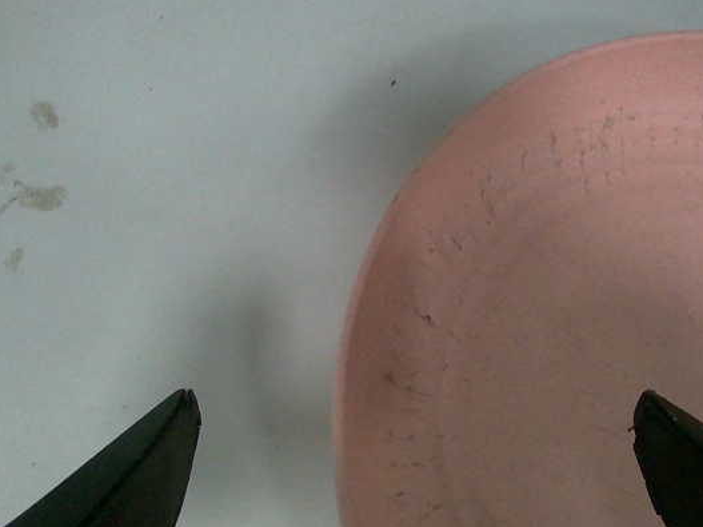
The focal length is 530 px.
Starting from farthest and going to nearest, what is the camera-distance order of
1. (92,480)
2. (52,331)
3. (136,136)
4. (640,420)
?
1. (136,136)
2. (52,331)
3. (640,420)
4. (92,480)

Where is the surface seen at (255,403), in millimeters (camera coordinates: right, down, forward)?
(-28, 40, 153)

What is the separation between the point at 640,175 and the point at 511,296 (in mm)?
65

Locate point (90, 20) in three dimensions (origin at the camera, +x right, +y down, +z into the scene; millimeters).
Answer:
(-94, -87, 194)

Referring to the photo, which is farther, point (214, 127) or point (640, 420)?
point (214, 127)

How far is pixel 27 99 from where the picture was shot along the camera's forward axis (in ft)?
0.602

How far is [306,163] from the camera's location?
0.178 m

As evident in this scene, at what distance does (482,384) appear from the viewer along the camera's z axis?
0.151 metres

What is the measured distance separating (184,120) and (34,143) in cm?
5.0

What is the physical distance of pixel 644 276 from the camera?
0.165 metres

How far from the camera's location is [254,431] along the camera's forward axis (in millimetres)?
150

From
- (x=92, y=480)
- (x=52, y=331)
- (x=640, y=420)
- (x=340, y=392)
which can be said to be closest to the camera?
(x=92, y=480)

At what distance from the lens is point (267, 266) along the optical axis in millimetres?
166

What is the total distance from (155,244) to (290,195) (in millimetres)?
45

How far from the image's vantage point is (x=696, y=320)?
161 mm

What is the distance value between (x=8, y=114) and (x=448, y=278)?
0.156 metres

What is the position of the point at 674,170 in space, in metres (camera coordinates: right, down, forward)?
(0.109, -0.031, 0.178)

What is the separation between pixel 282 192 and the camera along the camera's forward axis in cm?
17.4

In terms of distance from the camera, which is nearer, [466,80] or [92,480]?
[92,480]

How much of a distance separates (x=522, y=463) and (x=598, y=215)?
83mm

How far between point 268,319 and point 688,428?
111 mm

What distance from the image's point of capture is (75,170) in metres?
0.175

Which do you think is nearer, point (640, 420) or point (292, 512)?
point (640, 420)
